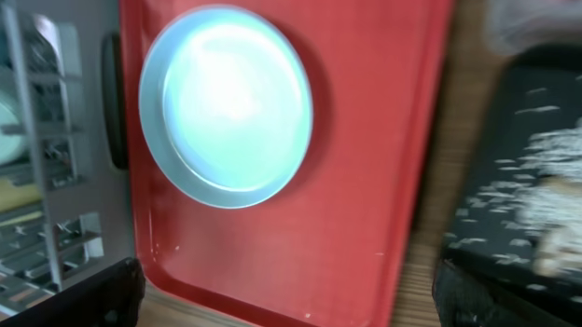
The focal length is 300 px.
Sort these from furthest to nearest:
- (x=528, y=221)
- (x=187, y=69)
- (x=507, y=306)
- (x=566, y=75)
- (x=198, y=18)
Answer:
(x=187, y=69) > (x=198, y=18) > (x=528, y=221) > (x=566, y=75) > (x=507, y=306)

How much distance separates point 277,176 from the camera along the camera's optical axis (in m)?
0.287

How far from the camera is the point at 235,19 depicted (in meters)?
0.268

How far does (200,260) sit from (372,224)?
206 mm

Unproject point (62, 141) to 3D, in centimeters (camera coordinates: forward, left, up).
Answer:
(28.7, 22.0, 2.2)

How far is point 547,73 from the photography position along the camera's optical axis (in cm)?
20.9

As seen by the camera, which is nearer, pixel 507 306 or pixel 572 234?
pixel 507 306

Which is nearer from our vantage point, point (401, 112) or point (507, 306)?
point (507, 306)

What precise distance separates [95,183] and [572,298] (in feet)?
1.446

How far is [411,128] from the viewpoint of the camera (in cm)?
24.5

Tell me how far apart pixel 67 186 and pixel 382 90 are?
1.019ft

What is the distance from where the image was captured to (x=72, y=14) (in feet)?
0.896

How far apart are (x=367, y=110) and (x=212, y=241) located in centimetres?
22.3

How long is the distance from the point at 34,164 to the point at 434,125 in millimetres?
347

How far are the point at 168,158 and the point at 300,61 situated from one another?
17.5 centimetres

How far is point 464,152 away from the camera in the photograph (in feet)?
0.777

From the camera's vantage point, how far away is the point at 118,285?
81mm

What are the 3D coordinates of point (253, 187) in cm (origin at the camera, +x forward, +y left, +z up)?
(30.4, 3.8, -2.4)

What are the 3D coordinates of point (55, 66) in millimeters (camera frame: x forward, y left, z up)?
(269, 214, 88)

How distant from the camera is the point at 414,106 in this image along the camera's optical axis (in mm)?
241

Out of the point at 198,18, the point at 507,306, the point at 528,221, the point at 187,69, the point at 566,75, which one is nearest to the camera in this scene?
the point at 507,306

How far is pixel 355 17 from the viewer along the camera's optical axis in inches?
9.53

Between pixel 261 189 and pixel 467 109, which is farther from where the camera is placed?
pixel 261 189
